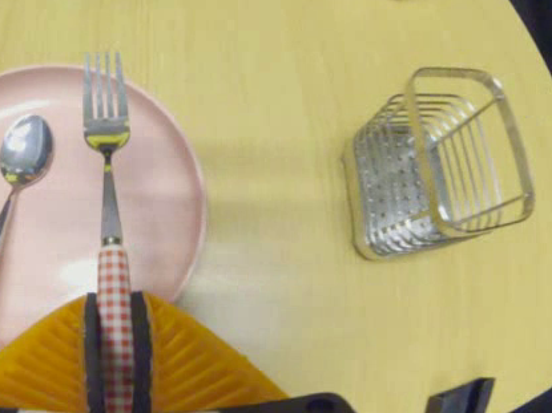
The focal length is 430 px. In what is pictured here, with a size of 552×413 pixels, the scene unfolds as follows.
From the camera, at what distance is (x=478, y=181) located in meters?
0.337

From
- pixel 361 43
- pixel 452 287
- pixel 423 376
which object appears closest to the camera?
pixel 423 376

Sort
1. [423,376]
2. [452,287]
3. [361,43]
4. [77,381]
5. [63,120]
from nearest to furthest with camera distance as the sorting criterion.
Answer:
[77,381]
[63,120]
[423,376]
[452,287]
[361,43]

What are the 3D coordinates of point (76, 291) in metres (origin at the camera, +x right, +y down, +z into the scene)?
(-0.114, 0.064, 0.235)

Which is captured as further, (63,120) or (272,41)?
(272,41)

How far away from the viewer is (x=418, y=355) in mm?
286

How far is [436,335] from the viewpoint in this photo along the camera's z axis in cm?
29.2

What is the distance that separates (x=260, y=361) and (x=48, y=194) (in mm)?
185

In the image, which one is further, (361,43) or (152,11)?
(361,43)

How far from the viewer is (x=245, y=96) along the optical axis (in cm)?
30.8

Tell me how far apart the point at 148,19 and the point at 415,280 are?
12.45 inches

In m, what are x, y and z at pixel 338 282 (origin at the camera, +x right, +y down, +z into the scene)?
(0.046, 0.060, 0.290)

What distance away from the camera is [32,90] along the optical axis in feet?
0.804

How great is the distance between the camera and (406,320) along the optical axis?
0.293 meters

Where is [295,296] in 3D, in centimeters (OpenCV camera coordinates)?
(1.7, 6.8, 27.9)

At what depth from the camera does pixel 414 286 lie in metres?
0.303

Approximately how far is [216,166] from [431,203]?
14.8 cm

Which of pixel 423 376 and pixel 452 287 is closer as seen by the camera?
pixel 423 376

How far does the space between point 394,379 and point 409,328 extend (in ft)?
0.143

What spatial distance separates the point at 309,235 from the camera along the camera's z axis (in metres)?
0.294

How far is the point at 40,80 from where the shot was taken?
0.795 ft

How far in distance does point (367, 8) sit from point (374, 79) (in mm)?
92

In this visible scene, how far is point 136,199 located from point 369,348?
7.92 inches
